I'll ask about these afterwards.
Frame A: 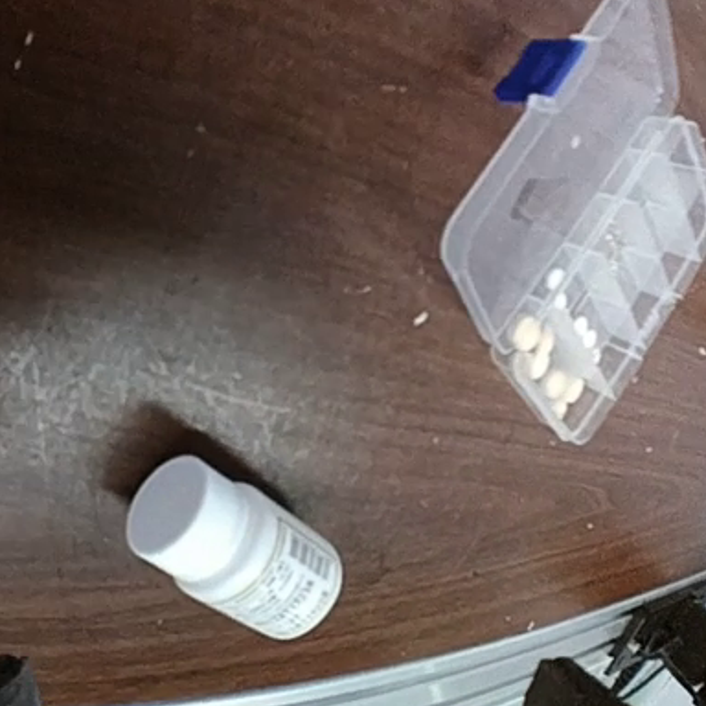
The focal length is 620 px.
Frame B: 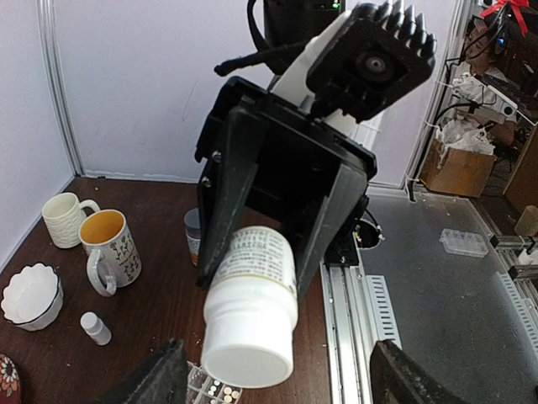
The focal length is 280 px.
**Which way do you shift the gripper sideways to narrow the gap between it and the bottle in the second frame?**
left

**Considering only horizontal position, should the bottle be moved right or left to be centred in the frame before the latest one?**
right

